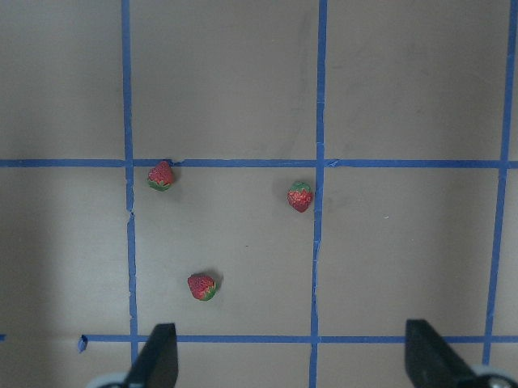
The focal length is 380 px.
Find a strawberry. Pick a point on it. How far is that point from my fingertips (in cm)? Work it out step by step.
Where the fingertips would meet: pixel (288, 330), depth: about 16.0 cm
Strawberry: pixel (299, 193), depth: about 45.3 cm
Ahead = object depth - fingertip depth = 45.3 - 16.0 = 29.3 cm
Right of the fingertips: about 3.6 cm
Down from the fingertips: about -6.0 cm
Straight-line distance = sqrt(ahead^2 + right^2 + down^2) = sqrt(29.3^2 + 3.6^2 + (-6.0)^2) = 30.1 cm
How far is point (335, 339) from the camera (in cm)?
50.6
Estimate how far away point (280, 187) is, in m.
0.481
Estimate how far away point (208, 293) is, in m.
0.471
